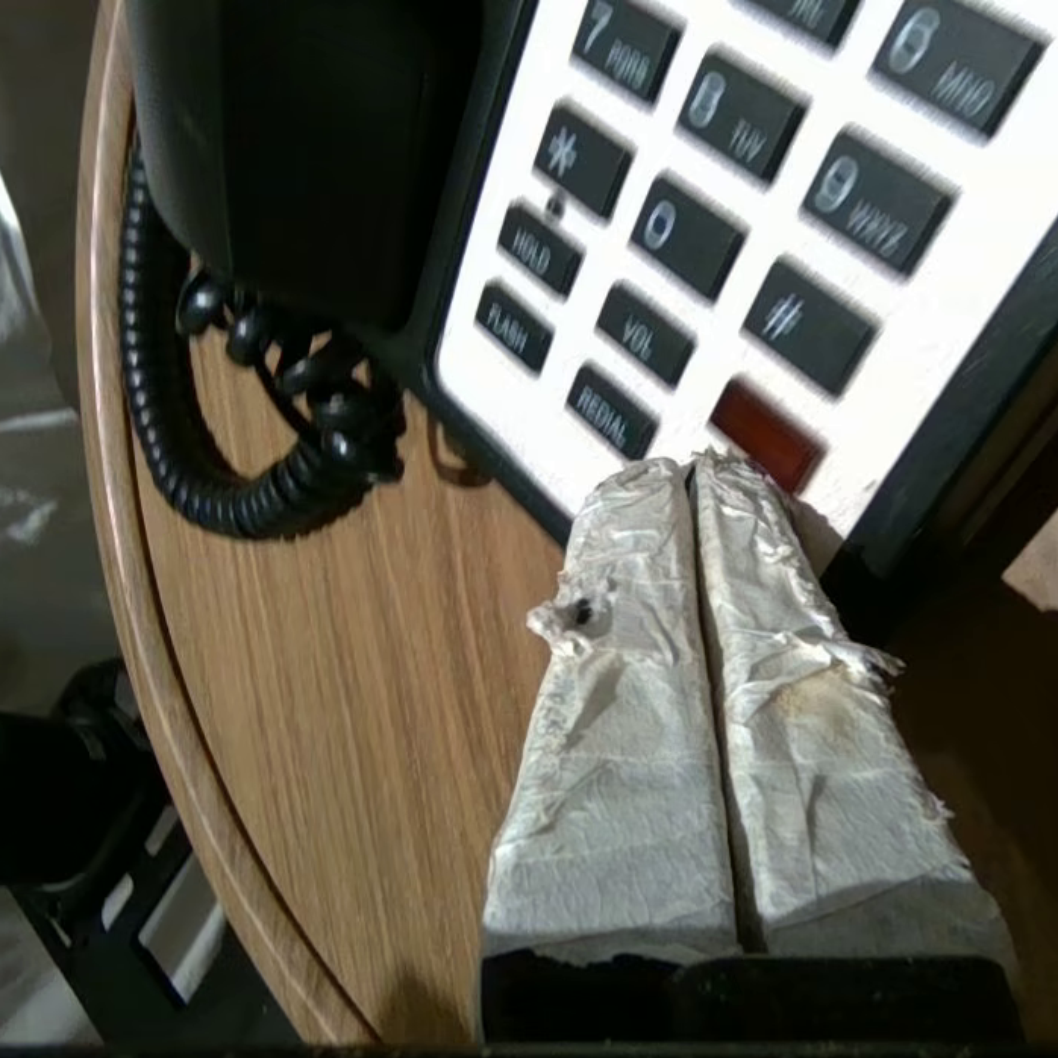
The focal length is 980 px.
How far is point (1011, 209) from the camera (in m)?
0.093
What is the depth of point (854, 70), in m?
0.100
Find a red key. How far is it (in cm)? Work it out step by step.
Location: (767, 431)
Opposite edges: (721, 395), (810, 473)
Apparent span = √((810 - 721)² + (473 - 395)²) = 118 px
Actual span ≈ 1.5 cm
Distance from the camera = focal length × actual span / apparent span = 980 × 1.5 / 118 = 12.5 cm
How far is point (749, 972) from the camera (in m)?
0.065
